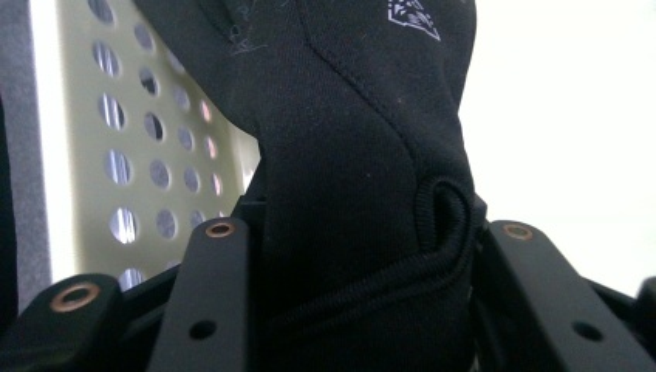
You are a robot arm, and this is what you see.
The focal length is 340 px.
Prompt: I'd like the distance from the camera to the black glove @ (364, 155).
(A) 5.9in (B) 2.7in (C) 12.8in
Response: (B) 2.7in

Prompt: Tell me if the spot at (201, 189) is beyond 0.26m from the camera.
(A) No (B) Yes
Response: (A) No

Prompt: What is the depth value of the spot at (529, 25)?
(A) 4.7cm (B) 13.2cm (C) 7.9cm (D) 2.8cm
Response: (B) 13.2cm

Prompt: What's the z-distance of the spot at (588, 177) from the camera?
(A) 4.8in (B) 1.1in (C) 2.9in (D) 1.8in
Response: (A) 4.8in

